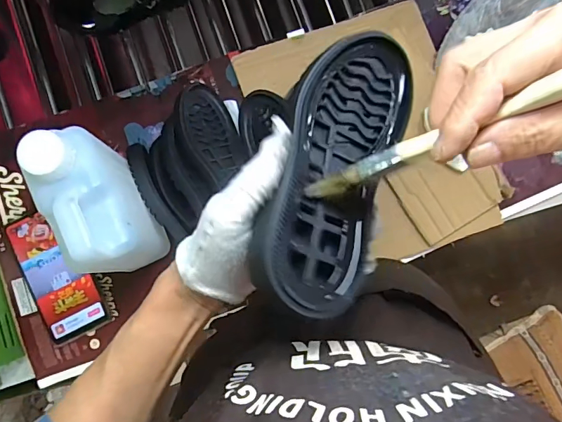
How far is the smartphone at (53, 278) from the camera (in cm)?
53.3
